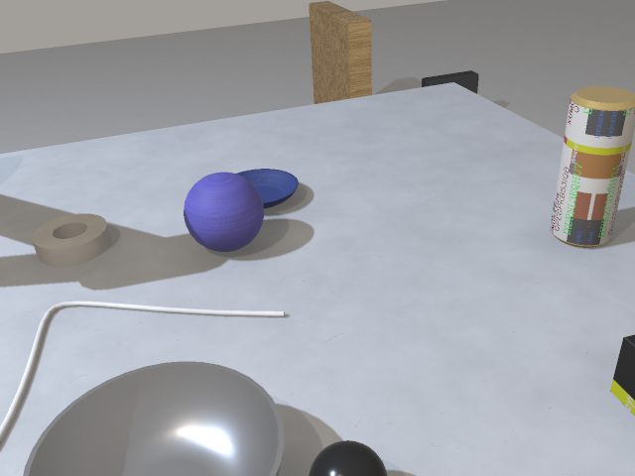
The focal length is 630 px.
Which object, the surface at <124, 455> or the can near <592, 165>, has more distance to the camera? The can near <592, 165>.
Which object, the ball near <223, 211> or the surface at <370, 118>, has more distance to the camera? The surface at <370, 118>.
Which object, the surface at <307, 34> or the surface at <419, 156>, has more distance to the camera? The surface at <307, 34>.
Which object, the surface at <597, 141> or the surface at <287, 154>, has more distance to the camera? The surface at <287, 154>.
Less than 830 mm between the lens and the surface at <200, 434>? Yep.
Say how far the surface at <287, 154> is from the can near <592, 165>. 379 mm.
